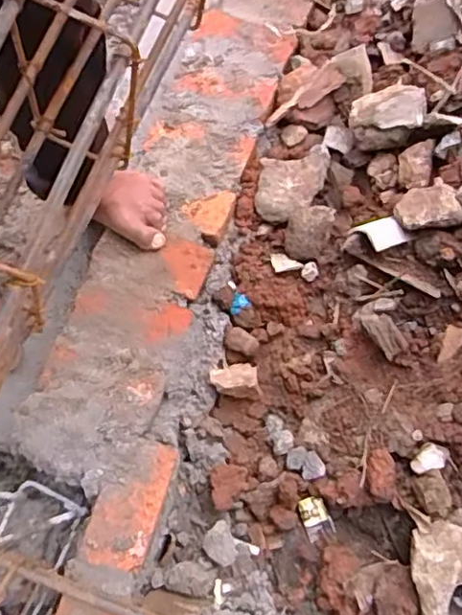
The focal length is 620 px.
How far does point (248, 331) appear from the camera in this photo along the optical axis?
89.6 cm

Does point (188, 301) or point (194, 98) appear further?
point (194, 98)

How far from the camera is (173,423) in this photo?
2.825ft

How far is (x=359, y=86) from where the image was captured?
3.055ft

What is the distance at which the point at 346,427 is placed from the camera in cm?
83.9

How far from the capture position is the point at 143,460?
30.61 inches

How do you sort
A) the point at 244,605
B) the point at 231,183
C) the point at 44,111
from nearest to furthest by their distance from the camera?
the point at 44,111
the point at 244,605
the point at 231,183

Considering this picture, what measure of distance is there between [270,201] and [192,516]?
0.456 metres

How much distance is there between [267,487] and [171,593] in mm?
181

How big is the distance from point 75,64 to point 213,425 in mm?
514

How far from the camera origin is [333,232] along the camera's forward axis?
35.16 inches

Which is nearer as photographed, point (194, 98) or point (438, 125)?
point (438, 125)

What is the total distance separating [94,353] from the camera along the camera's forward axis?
0.823 metres

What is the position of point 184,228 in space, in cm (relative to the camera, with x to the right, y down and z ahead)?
(-6.6, -11.2, 88.3)

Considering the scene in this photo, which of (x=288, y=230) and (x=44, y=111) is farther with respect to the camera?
(x=288, y=230)

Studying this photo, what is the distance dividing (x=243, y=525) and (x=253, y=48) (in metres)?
0.709

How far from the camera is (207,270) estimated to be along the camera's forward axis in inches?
34.20

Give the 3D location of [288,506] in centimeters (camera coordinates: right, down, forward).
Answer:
(7.7, 26.5, 83.3)

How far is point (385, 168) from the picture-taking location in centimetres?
87.1

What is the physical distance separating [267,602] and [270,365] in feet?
1.016

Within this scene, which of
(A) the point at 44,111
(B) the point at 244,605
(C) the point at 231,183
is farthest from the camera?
(C) the point at 231,183

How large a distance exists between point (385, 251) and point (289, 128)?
27.4cm

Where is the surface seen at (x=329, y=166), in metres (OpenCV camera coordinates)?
(0.146, -0.210, 0.926)
